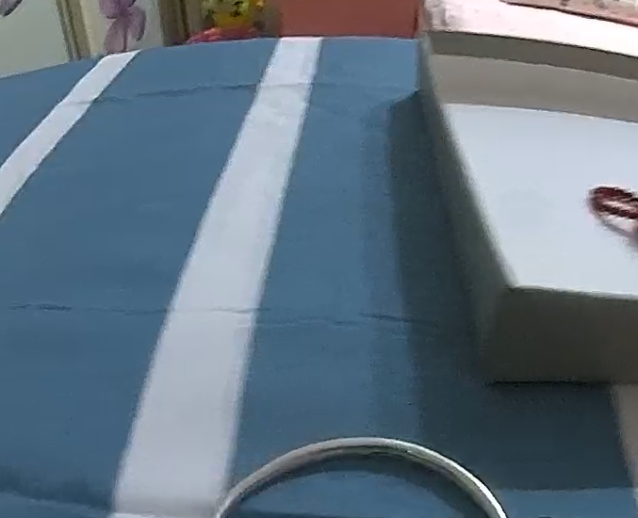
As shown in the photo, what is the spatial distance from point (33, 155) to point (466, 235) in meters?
0.227

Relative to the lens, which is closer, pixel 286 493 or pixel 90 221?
pixel 286 493

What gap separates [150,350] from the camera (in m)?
0.165

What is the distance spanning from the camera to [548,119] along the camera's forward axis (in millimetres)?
275

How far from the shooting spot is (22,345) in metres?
0.171

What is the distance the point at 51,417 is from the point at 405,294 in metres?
0.112

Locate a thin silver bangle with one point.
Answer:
(263, 487)

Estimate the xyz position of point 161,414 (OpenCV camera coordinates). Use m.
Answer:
(-0.042, 0.040, 0.147)

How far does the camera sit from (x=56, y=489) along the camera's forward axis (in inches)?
5.09

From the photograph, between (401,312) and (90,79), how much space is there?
0.965 ft

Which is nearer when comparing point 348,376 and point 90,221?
point 348,376

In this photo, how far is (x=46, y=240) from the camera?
8.48 inches

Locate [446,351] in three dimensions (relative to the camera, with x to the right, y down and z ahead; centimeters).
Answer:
(3.6, 2.6, 15.9)

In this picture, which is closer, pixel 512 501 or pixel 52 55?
pixel 512 501

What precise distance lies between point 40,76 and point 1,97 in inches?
1.36

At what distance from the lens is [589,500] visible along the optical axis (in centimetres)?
12.0

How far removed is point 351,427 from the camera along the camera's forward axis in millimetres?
141

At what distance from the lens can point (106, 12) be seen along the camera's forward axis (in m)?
1.463
